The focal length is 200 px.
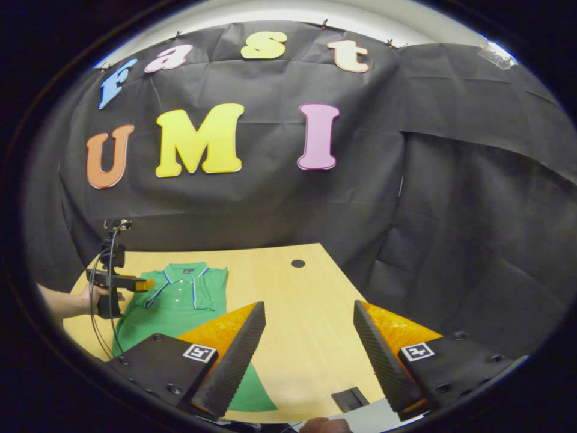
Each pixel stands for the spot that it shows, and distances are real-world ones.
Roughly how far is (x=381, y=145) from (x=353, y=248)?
56.8cm

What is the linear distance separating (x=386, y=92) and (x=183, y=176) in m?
0.949

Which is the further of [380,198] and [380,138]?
[380,198]

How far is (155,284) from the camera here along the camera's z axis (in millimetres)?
501

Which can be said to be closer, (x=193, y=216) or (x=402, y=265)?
(x=193, y=216)

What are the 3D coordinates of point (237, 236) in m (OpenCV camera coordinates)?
(-0.217, 0.094, 0.788)

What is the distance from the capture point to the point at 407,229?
75.4cm

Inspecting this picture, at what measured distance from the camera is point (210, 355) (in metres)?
0.060

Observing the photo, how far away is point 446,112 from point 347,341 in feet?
3.030

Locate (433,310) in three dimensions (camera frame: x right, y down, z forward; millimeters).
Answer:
(674, 510, 620)

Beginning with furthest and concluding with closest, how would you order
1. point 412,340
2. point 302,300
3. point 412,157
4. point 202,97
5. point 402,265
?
point 402,265, point 412,157, point 202,97, point 302,300, point 412,340

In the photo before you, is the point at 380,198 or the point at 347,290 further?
the point at 380,198

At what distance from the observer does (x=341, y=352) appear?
314mm

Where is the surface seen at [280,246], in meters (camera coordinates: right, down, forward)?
(-0.037, 0.150, 0.850)

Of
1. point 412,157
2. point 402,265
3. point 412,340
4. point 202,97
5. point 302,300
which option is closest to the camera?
point 412,340

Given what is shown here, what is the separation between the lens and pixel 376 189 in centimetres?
78.0

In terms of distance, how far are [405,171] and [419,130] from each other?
223mm

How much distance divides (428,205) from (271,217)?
2.156ft

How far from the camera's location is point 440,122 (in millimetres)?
483

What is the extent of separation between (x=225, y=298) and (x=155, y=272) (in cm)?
32.4

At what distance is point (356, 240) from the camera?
88.7 centimetres

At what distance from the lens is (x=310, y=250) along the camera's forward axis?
812mm

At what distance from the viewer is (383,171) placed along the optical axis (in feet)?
2.457
